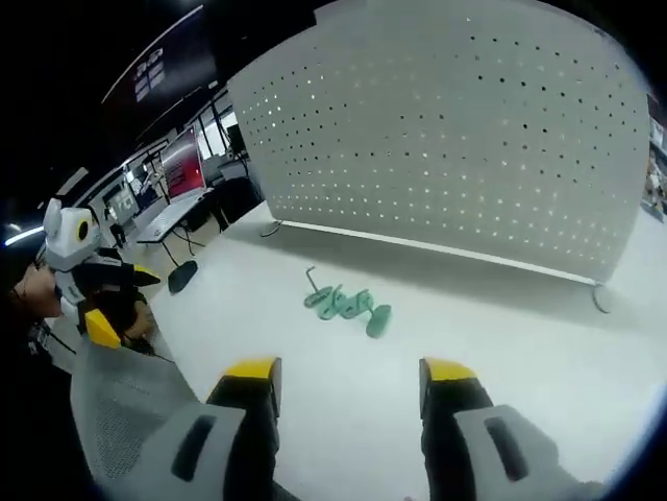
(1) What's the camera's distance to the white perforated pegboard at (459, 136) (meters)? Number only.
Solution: 0.208
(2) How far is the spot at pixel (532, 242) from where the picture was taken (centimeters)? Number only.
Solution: 22.8
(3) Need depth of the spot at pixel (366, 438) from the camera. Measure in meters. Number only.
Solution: 0.154
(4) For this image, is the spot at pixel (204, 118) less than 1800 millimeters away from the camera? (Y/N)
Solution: N.
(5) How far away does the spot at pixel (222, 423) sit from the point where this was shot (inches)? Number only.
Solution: 1.8
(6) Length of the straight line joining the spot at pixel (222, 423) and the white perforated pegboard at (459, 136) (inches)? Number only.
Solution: 12.0
